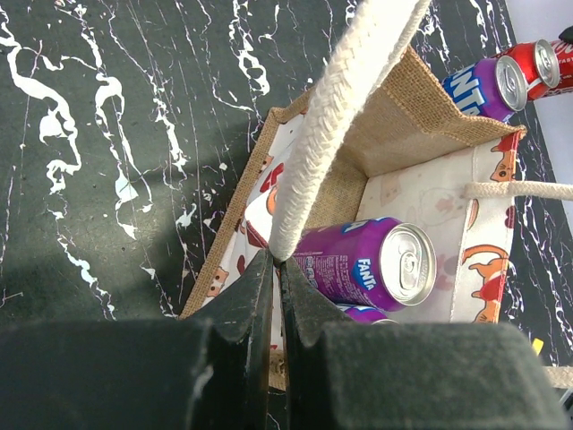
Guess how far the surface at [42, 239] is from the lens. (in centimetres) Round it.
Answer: 22 cm
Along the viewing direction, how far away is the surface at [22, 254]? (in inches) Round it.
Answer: 9 in
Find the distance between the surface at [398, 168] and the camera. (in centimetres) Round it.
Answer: 33 cm
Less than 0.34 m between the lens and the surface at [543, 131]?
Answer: no
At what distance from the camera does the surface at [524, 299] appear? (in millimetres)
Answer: 514 mm
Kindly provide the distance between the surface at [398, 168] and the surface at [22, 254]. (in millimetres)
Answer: 301 mm
